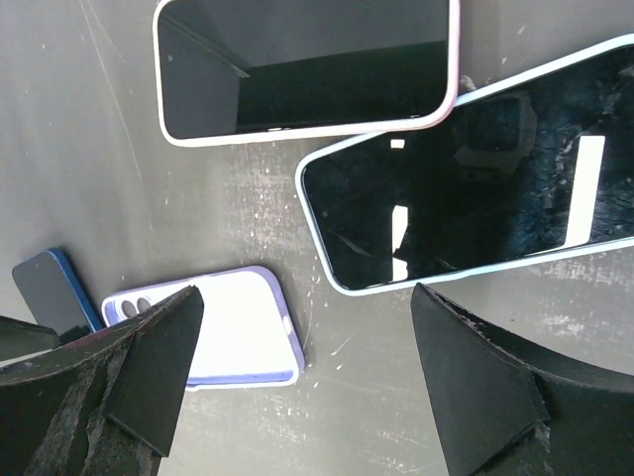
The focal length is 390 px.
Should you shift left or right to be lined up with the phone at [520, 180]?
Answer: Right.
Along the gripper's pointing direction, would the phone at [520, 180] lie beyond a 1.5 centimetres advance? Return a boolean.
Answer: True
